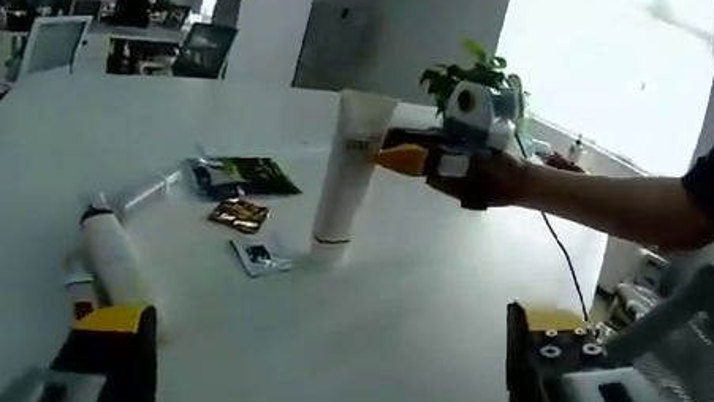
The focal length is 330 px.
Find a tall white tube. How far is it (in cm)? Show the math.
Location: (366, 113)
Endpoints: (326, 172), (369, 181)
Span in the image = √((369 - 326)² + (181 - 172)²) = 44 px
Real span ≈ 4.3 cm
Depth = focal length · real span / span in the image = 330 · 4.3 / 44 = 32.2 cm
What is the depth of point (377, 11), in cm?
321.2
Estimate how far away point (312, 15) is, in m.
3.74
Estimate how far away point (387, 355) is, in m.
0.25
